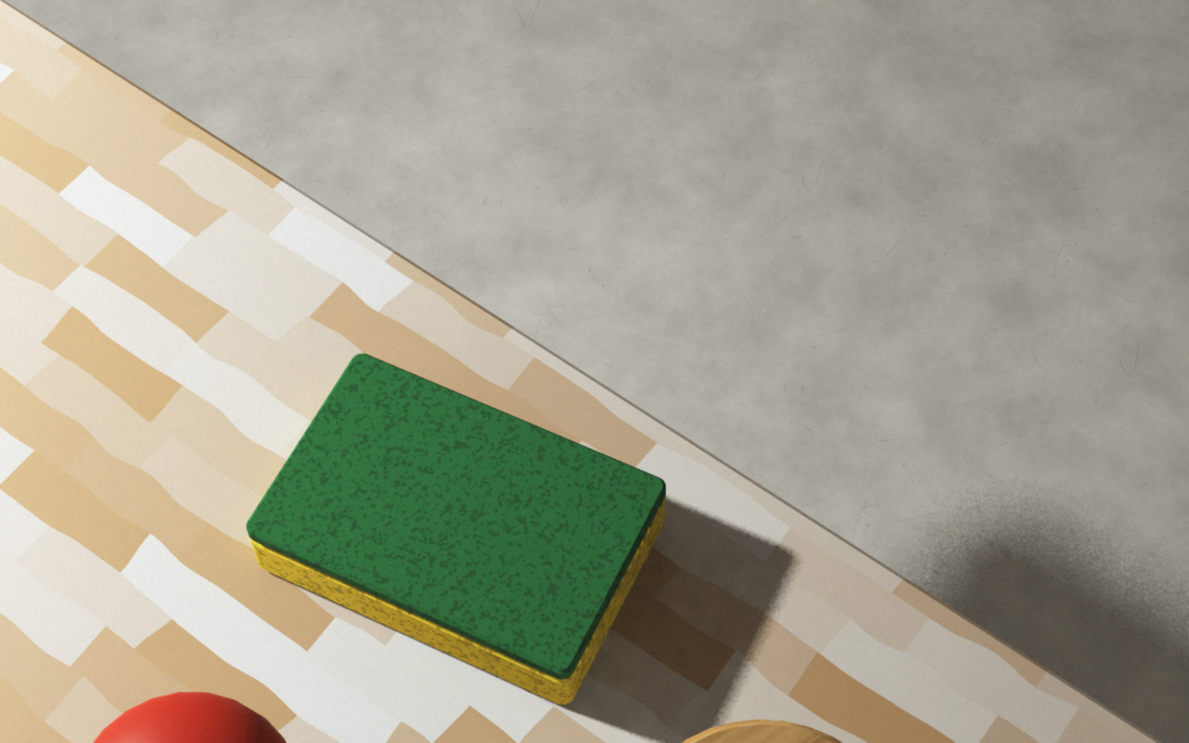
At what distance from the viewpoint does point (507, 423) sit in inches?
23.20

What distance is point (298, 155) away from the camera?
1.583 metres

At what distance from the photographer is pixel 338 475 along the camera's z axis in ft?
1.903

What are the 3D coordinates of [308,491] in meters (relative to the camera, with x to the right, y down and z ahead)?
(-0.085, 0.036, 0.577)

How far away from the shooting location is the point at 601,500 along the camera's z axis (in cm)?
57.6

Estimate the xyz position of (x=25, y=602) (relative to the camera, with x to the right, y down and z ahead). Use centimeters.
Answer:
(-17.1, 7.0, 58.7)

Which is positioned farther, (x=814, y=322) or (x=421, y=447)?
(x=814, y=322)

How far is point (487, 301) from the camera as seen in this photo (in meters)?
1.510

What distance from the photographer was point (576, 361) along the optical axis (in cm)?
148.1

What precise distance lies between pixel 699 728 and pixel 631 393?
2.968 feet

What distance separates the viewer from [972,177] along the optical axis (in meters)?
1.572

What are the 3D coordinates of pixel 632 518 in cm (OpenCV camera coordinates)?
(1.1, 4.3, 57.3)

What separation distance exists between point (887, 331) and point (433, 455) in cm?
95.4

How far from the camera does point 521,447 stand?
58.5cm

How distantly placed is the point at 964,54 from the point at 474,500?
1.159 meters

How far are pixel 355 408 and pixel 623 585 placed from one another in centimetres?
9.8

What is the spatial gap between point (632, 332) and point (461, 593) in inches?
37.08

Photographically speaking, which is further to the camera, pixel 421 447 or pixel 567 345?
pixel 567 345

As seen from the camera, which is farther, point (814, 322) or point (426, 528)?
point (814, 322)

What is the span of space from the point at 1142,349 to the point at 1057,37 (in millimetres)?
312

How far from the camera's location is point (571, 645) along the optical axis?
1.810ft
